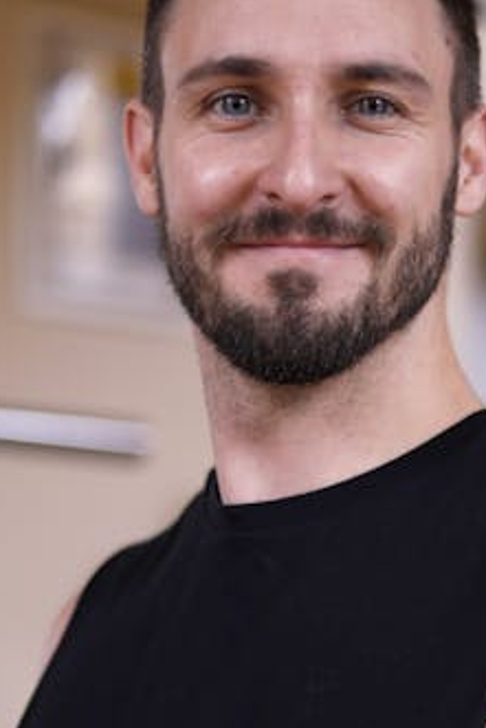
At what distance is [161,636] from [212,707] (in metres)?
0.10

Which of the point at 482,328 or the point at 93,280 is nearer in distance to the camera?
the point at 93,280

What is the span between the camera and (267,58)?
1223 millimetres

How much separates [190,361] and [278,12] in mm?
2596

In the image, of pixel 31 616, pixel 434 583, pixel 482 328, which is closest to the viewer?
pixel 434 583

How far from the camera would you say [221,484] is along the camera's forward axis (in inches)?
51.0

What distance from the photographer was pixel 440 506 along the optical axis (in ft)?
3.77

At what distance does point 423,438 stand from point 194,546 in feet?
0.56

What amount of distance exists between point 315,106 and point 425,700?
364 millimetres

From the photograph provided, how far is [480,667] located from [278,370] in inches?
10.2

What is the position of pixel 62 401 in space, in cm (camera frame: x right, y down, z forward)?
(-31, 6, 365)

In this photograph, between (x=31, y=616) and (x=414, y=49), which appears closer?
(x=414, y=49)

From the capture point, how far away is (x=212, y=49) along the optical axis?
1245 mm

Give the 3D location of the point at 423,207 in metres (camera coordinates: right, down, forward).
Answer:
(0.10, -0.09, 1.25)

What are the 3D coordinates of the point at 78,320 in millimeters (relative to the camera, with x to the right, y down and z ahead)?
(-281, -74, 3675)

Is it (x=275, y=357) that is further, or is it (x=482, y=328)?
(x=482, y=328)

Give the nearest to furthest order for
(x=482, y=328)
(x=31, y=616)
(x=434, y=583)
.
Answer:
(x=434, y=583), (x=31, y=616), (x=482, y=328)

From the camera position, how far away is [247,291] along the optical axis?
4.08 ft

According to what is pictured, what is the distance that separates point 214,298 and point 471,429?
17 centimetres

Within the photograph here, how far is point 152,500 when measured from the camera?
3.77 meters

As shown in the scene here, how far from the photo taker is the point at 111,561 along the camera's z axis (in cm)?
140

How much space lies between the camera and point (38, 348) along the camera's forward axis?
362 centimetres

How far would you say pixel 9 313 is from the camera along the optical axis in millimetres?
3590
